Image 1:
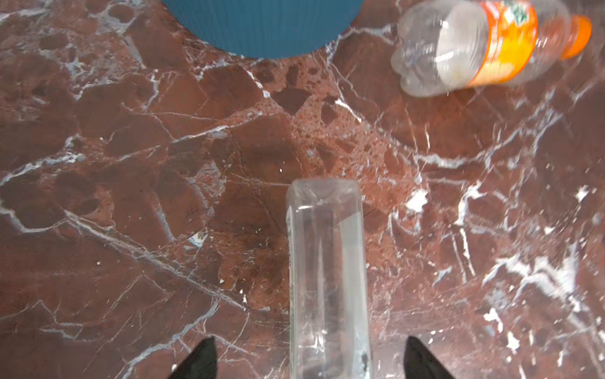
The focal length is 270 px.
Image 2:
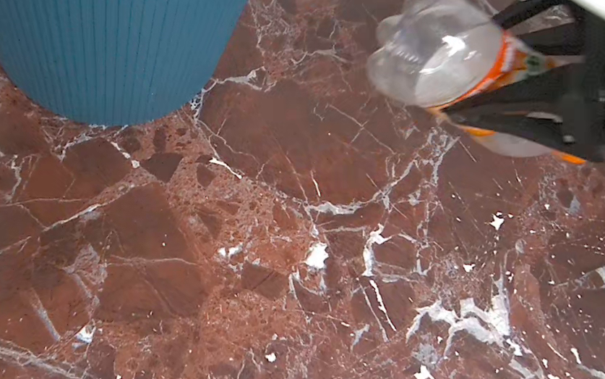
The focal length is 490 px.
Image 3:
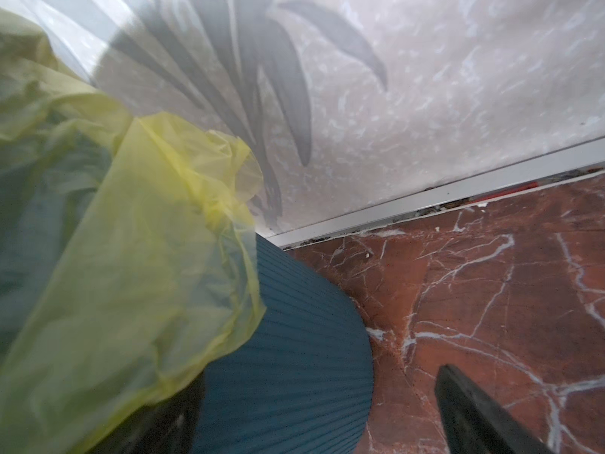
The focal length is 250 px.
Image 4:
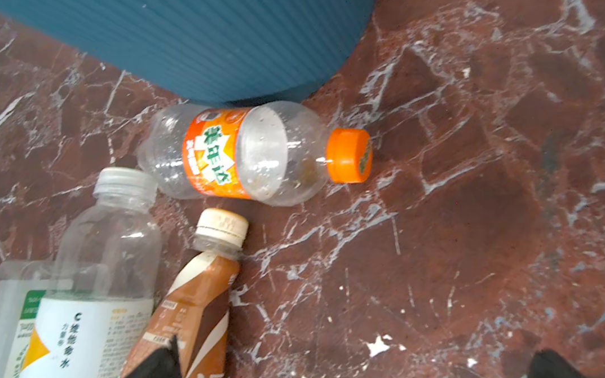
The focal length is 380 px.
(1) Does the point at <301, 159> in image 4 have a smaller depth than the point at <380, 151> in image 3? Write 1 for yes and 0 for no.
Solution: 1
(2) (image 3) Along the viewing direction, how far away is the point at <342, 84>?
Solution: 0.208 metres
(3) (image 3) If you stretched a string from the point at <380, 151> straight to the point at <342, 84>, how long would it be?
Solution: 0.082 metres
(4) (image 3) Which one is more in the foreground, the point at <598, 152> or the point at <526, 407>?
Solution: the point at <526, 407>
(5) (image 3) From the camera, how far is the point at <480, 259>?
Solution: 0.224 metres
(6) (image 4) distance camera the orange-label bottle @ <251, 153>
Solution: 0.226 metres
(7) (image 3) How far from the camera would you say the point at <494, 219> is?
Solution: 0.228 metres
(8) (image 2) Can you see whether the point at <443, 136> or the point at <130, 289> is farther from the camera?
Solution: the point at <443, 136>
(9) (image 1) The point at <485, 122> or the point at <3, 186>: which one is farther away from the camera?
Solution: the point at <485, 122>
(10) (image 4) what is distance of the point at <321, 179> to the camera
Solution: 0.233 metres
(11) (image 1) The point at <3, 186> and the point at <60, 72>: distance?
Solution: 0.087 metres
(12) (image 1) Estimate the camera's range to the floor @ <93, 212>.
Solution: 0.193 metres
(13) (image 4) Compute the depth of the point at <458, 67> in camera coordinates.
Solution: 0.232 metres
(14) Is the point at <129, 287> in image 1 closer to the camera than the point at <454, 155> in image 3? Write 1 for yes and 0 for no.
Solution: 1
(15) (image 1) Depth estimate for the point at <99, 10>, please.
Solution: 0.228 metres
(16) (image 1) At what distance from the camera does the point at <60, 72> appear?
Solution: 0.213 metres
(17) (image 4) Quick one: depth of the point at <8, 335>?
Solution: 0.288 metres
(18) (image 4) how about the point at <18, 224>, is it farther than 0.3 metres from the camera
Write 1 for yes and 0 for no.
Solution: 1
